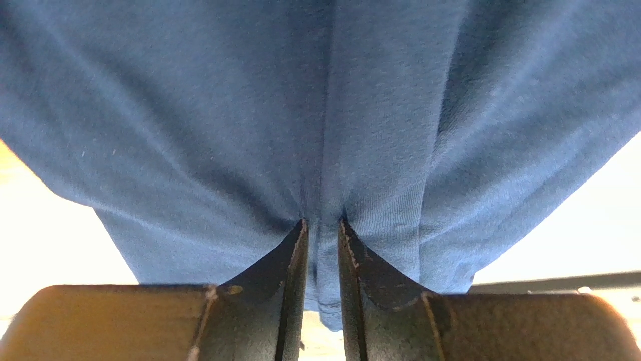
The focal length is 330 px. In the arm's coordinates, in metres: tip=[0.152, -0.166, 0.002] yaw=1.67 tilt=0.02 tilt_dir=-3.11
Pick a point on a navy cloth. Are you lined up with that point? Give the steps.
Navy cloth: at (219, 118)
Spot straight below the gripper: (323, 225)
Offset right in the picture ≈ -0.033 m
Offset up in the picture ≈ 0.061 m
Picture right, in the arm's axes = (cos(yaw), sin(yaw)) = (cos(1.67), sin(1.67)) = (-0.099, 0.995)
Picture up, in the arm's axes = (-sin(yaw), cos(yaw)) = (-0.995, -0.099)
Move = offset right × picture right + offset up × picture up = -0.033 × (-0.099, 0.995) + 0.061 × (-0.995, -0.099) = (-0.057, -0.039) m
Target = tip + move = (0.152, -0.166) + (-0.057, -0.039) = (0.095, -0.205) m
Length of the move = √((-0.057)² + (-0.039)²) = 0.069 m
Lined up (within 0.02 m)? 0.069 ≥ 0.02, so no
